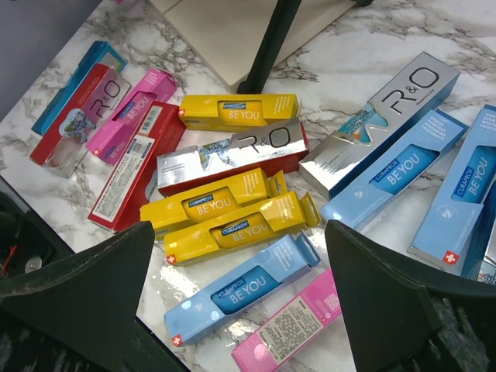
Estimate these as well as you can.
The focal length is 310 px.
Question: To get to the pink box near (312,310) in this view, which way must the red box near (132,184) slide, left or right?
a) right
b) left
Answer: a) right

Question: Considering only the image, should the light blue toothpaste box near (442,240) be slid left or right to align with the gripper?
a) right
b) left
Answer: b) left

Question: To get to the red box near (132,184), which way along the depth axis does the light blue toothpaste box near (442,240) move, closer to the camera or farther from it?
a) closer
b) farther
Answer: b) farther

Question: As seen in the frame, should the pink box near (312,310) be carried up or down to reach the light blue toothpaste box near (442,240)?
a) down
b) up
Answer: b) up

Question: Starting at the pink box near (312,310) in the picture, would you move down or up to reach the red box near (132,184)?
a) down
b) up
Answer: b) up

